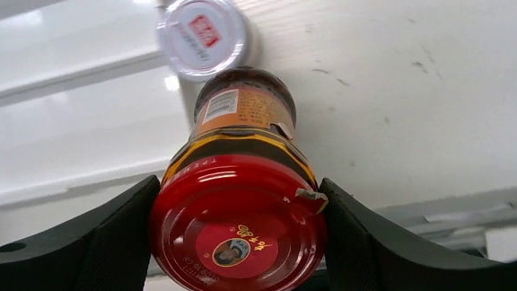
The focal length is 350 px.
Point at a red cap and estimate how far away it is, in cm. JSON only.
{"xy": [238, 233], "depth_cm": 12.2}
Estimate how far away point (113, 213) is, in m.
0.10
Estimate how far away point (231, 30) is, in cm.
23.3
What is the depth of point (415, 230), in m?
0.35
